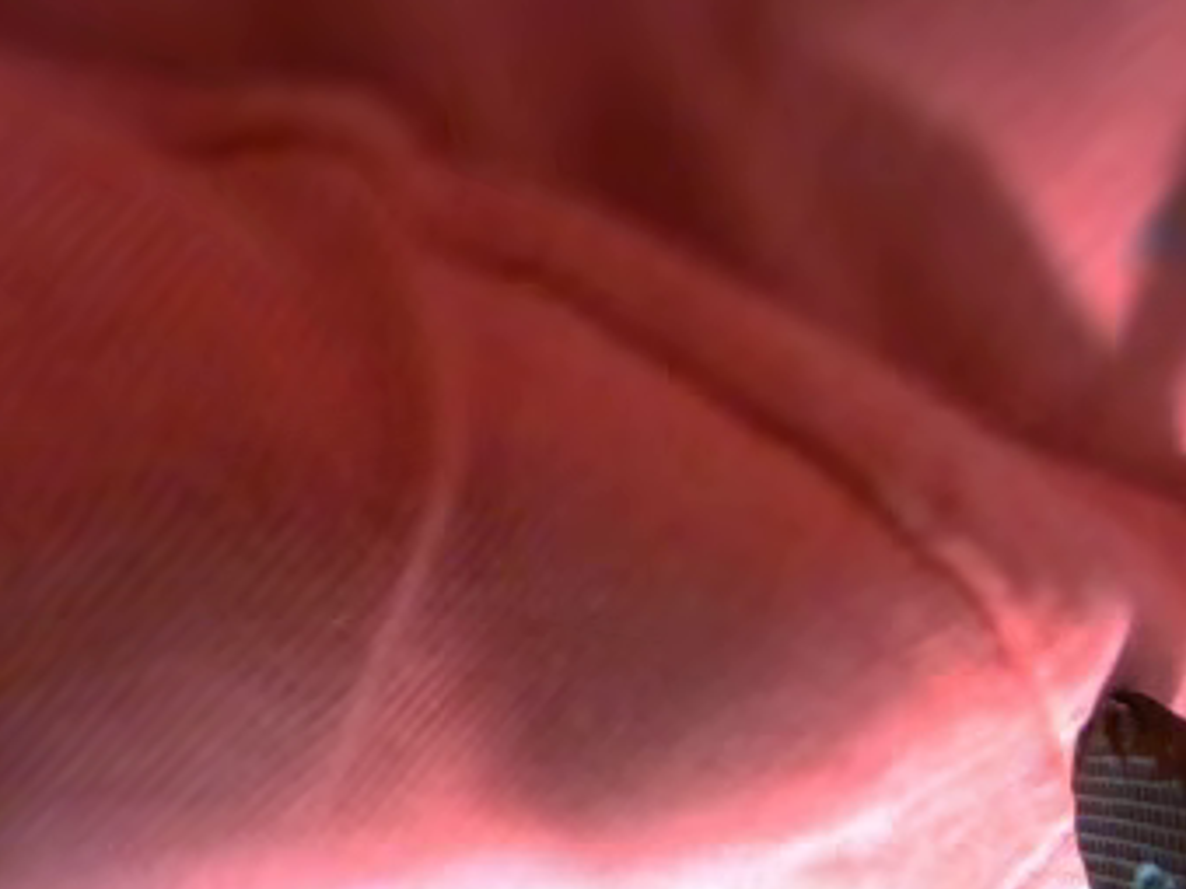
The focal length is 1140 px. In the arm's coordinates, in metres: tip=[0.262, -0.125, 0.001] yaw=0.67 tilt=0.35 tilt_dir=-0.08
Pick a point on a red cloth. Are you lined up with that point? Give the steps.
Red cloth: at (453, 232)
Spot straight below the gripper: (664, 757)
Error right in the image ≈ -0.011 m
Error up in the image ≈ 0.048 m
Image right, in the arm's axes = (cos(yaw), sin(yaw)) = (cos(0.67), sin(0.67)) = (0.784, 0.621)
Image up, in the arm's axes = (-sin(yaw), cos(yaw)) = (-0.621, 0.784)
Move = error right × image right + error up × image up = -0.011 × (0.784, 0.621) + 0.048 × (-0.621, 0.784) = (-0.038, 0.031) m
New position = tip + move = (0.262, -0.125) + (-0.038, 0.031) = (0.224, -0.094) m
Distance to move = √((-0.038)² + 0.031²) = 0.049 m
Lined up (within 0.02 m)? 0.049 ≥ 0.02, so no
